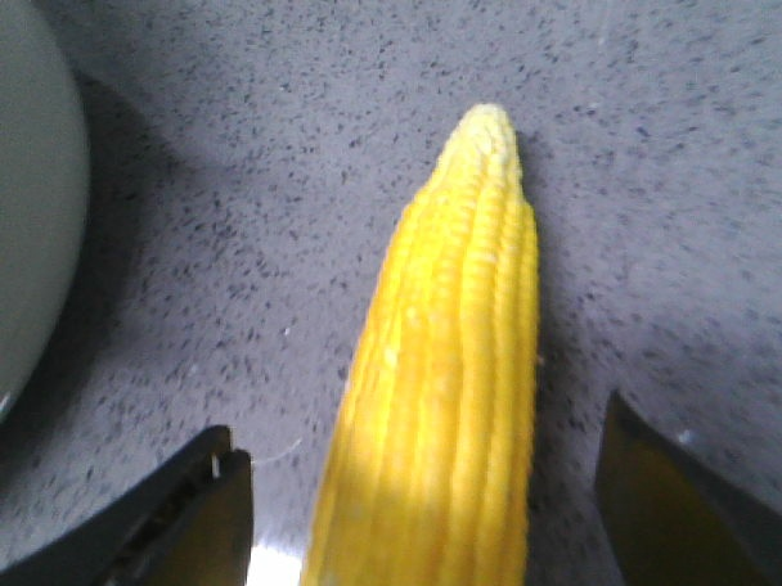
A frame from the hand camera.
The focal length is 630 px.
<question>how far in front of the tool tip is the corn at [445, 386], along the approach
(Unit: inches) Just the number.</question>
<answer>1.2</answer>
